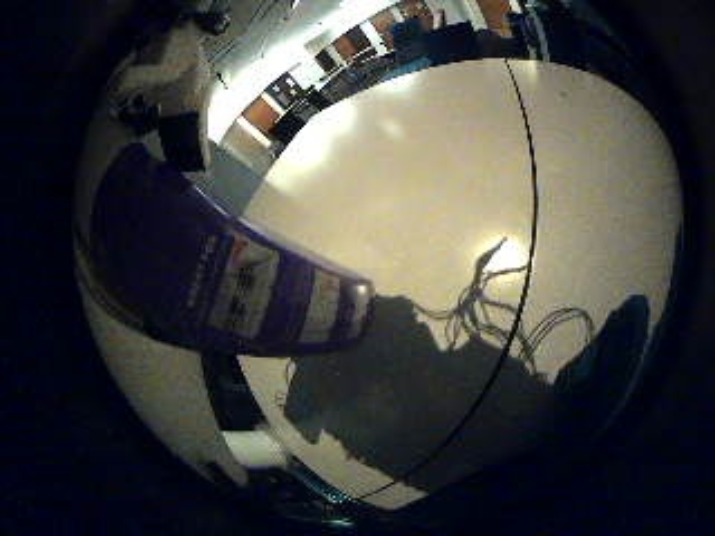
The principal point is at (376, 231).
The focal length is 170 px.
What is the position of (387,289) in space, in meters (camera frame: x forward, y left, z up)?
(0.134, -0.007, -0.052)

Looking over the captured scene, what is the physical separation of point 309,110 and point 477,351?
178.85 inches

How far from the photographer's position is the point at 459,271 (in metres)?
0.113

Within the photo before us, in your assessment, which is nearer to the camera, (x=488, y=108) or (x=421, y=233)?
(x=421, y=233)

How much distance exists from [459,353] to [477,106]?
29.0 centimetres

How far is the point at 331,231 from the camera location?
20.4 cm

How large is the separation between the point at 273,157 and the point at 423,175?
389.3cm

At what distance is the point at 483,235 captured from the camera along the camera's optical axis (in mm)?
115

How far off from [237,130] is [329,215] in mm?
4069

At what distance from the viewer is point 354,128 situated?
1.114 ft

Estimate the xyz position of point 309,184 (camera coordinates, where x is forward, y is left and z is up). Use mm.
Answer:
(307, 135, 81)

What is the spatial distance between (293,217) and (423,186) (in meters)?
0.225

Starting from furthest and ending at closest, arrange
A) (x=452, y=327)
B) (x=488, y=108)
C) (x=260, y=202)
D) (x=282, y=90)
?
(x=282, y=90) > (x=260, y=202) > (x=488, y=108) > (x=452, y=327)

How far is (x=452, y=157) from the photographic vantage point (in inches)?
6.51

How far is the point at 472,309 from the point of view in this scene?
0.095 meters

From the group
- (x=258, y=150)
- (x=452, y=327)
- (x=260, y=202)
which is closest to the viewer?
(x=452, y=327)

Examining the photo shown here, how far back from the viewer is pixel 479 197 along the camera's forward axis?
131mm

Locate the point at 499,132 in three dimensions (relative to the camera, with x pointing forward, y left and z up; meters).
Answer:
(0.149, -0.136, 0.105)

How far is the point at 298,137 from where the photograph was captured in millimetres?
639

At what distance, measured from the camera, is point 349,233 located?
186mm

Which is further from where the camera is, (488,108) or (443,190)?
(488,108)

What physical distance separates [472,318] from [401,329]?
51 mm

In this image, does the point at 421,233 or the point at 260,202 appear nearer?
the point at 421,233
